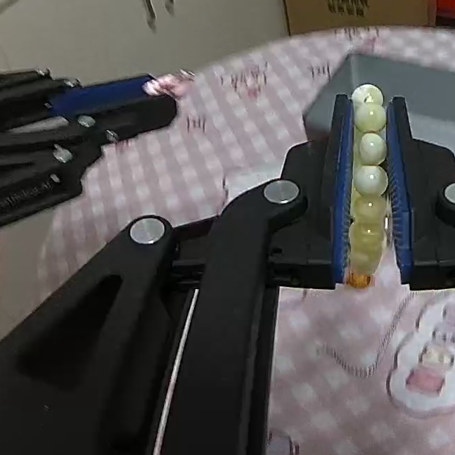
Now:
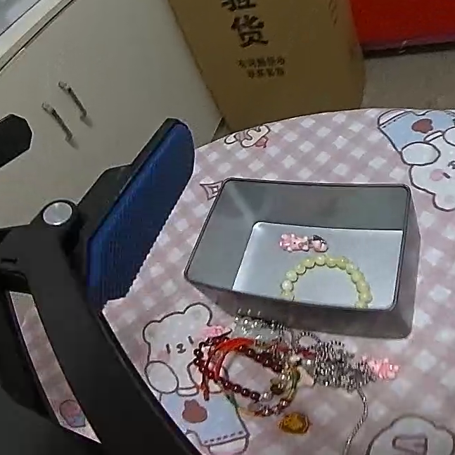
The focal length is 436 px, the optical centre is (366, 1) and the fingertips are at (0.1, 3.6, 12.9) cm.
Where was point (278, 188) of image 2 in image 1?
[396, 67]
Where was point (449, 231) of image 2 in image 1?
out of view
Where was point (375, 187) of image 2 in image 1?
out of view
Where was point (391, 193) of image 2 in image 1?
out of view
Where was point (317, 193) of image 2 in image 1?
[427, 76]
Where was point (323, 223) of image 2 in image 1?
[422, 108]
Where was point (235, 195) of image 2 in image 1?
[353, 69]
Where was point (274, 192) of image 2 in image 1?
[390, 71]
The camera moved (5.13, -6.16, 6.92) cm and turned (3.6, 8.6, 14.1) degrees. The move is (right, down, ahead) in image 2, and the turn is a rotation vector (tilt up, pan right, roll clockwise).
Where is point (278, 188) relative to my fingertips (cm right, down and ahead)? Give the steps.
Match in image 1: (396, 67)
Lens distortion: too large to triangulate
Estimated depth ≈ 29.2 cm
Right of the camera ≈ -6.4 cm
Down from the camera ≈ 13.6 cm
From the fingertips = (right, down, depth) - fingertips = (-6.4, 13.6, 29.2) - (0.1, 3.6, 12.9) = (-6.5, 10.0, 16.3) cm
If I closed now, would that point be between the fingertips? no
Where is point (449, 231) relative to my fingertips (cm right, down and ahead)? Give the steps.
Match in image 1: out of view, so can't triangulate
Estimated depth ≈ 29.5 cm
Right of the camera ≈ 6.3 cm
Down from the camera ≈ 17.5 cm
From the fingertips = (right, down, depth) - fingertips = (6.3, 17.5, 29.5) - (0.1, 3.6, 12.9) = (6.2, 13.9, 16.6) cm
If I closed now, would that point be between the fingertips? no
